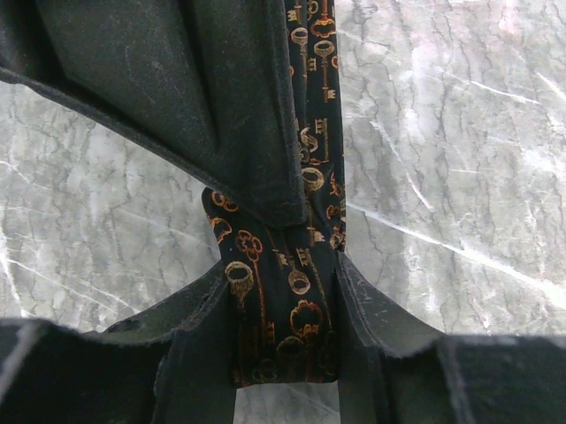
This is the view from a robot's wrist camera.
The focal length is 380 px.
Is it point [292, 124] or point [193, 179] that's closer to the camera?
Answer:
point [292, 124]
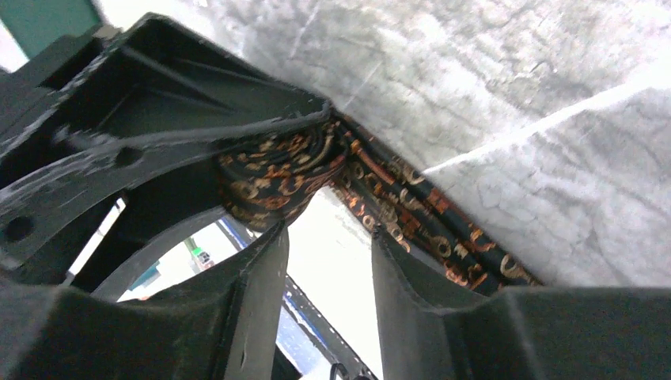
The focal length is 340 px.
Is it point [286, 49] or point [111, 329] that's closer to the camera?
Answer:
point [111, 329]
